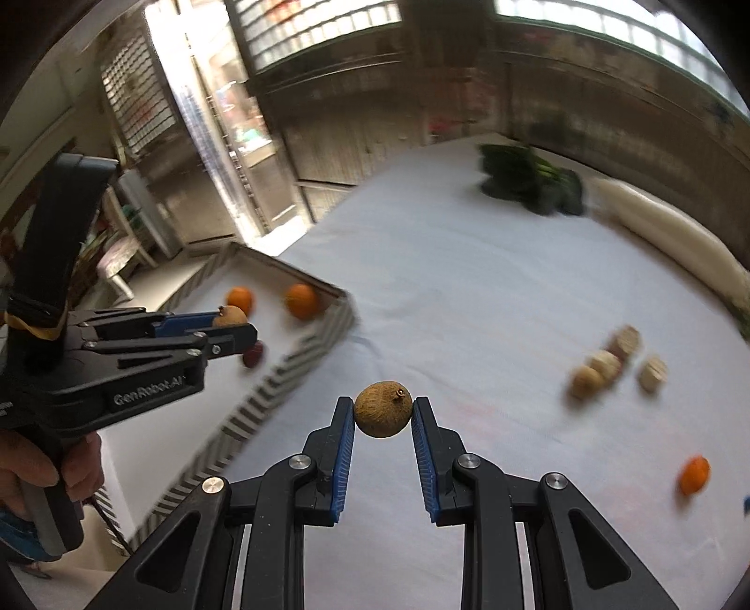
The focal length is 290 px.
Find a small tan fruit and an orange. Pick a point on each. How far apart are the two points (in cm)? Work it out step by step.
Small tan fruit: pixel (384, 403), depth ≈ 11.2 cm
Orange: pixel (300, 299), depth ≈ 25.2 cm
Offset in the image plane ≈ 9.1 cm
Depth offset = 25.2 - 11.2 = 14.0 cm
Distance = √(offset in the image plane² + depth offset²) = √(9.1² + 14.0²) = 16.7 cm
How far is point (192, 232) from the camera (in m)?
1.913
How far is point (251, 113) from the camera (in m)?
1.341
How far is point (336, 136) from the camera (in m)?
0.747
